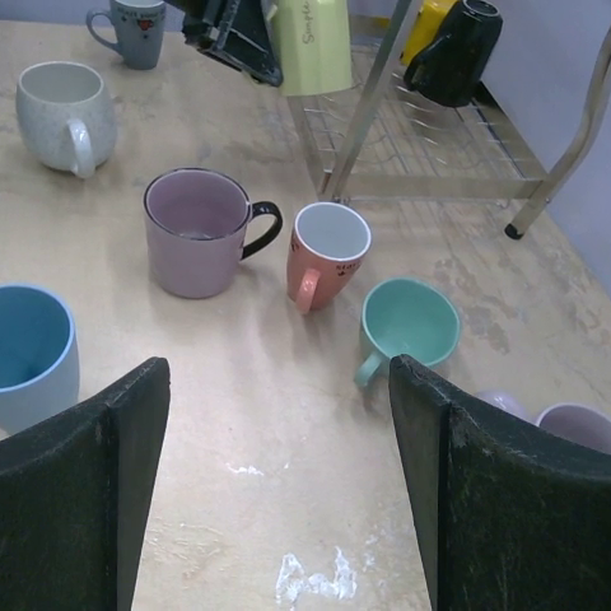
Looking at this image, would you say the gripper sits to the right of the black handle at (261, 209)? (Y/N)
Y
Seen in this image, does the gripper lie left or right of the blue cup at (3, 346)?
Right
which direction does the lavender cup at (199, 210) need to be dragged to reach the pale mug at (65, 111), right or left?
Left
As the frame is displayed, does the lavender cup at (199, 210) sit down or up from the blue cup at (3, 346)?
Up
In this photo, which way must the blue cup at (3, 346) travel vertically to reach the pale mug: up or down?
Up
Against the black handle, is the pale mug down or up in the picture?
Up
Would the gripper's fingertips be short of the pale mug after a 20 centimeters push forward? (Y/N)
Y
